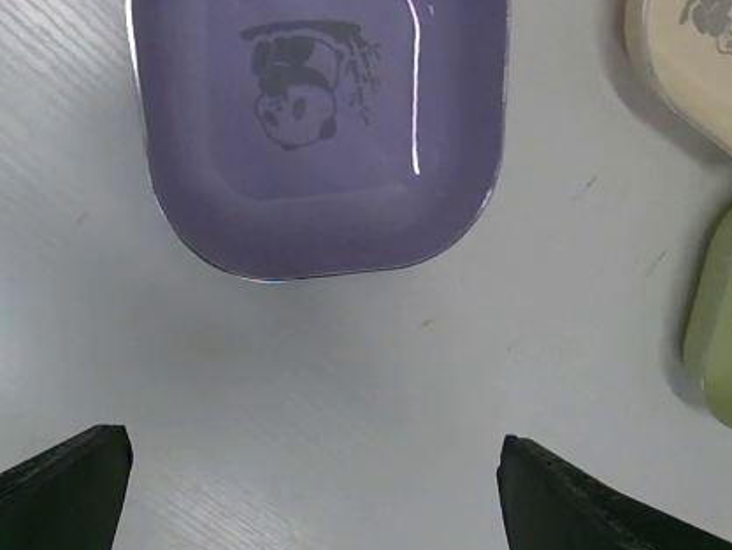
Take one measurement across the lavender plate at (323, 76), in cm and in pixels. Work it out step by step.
Real span ≈ 14.3 cm
Edge pixels: (143, 109), (502, 109)
Apparent span = 502 - 143 = 359 px
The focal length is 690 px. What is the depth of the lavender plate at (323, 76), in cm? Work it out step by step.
Depth = focal length · real span / apparent span = 690 · 14.3 / 359 = 27.5 cm
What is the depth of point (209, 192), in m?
0.29
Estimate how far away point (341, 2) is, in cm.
27.8
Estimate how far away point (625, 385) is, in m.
0.39
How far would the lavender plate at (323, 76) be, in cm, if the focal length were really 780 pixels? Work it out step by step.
Depth = focal length · real span / apparent span = 780 · 14.3 / 359 = 31.1 cm
